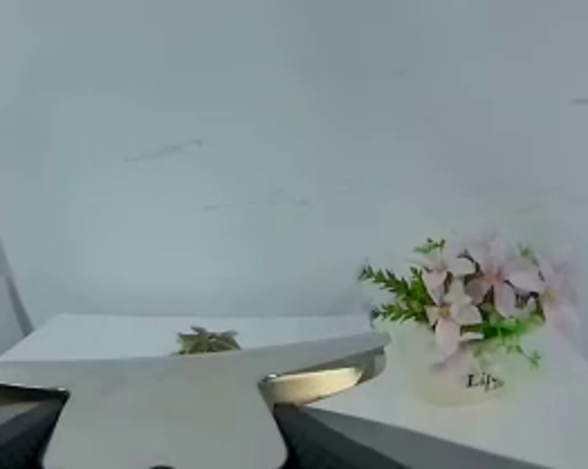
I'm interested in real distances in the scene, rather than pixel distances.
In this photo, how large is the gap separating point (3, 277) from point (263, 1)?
2.871 feet

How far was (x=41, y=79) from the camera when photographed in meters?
0.532

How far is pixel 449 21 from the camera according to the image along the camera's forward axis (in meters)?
0.500

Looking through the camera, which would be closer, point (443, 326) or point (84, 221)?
point (443, 326)

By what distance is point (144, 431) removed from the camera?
0.072m

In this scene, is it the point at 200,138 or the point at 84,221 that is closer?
the point at 200,138

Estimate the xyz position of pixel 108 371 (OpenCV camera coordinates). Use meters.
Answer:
(-0.054, 0.043, 0.088)

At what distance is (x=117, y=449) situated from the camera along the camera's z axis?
65 mm

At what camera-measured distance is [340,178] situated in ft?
1.866

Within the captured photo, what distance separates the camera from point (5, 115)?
1.805ft

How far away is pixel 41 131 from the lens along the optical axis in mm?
560

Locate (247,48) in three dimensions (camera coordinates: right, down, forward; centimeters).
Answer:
(-5.9, -30.4, 52.0)

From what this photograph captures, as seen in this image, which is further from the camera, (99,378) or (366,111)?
(366,111)

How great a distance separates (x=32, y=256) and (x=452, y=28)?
3.133 ft

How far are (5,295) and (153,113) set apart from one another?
2.057 ft

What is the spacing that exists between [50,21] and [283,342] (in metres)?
0.757

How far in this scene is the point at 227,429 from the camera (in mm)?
78
